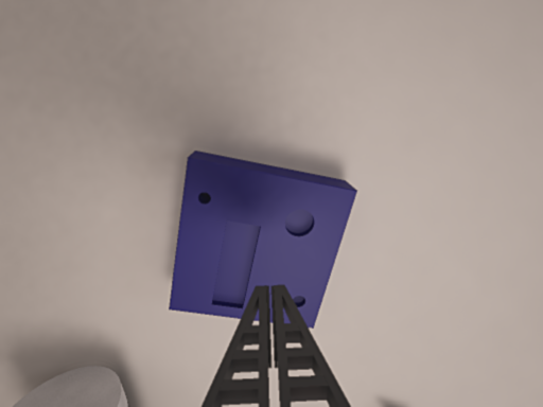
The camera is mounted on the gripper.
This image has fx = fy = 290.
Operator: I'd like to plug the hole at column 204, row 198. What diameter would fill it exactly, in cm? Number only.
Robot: 0.6
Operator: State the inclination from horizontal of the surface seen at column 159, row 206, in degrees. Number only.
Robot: 0
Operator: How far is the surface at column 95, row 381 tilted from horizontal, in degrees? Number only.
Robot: 90
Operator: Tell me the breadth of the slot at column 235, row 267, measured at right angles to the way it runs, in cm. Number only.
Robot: 1.8
